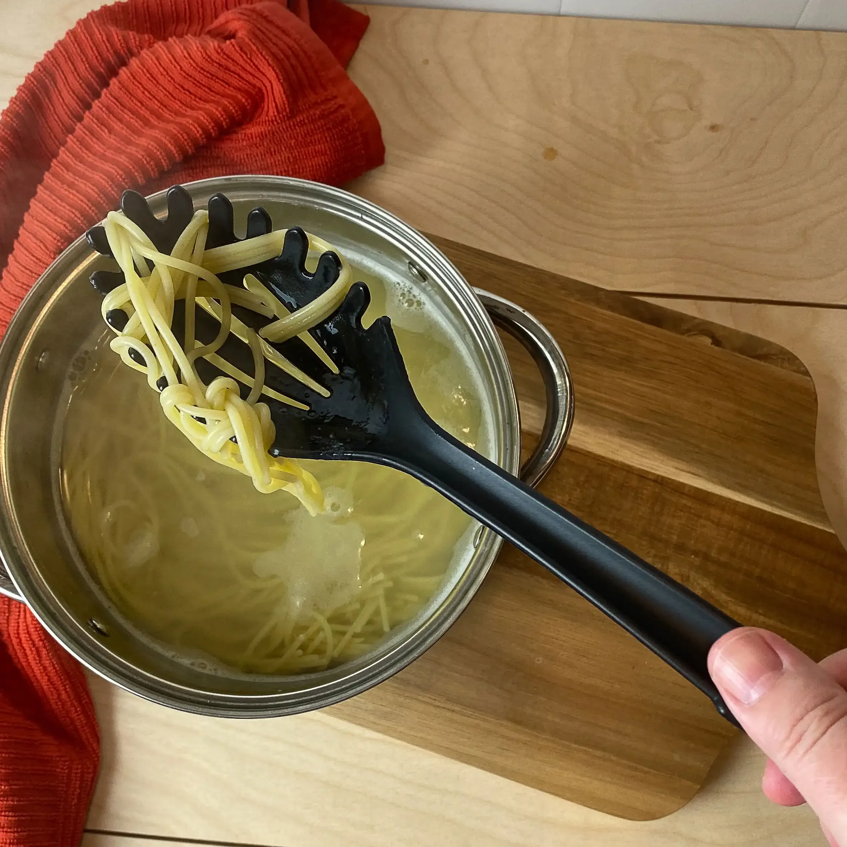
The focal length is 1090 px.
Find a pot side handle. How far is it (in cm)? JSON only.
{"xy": [550, 376], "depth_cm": 46.0}
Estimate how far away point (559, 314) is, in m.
0.54
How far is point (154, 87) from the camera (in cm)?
53.8
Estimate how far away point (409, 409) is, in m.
0.42
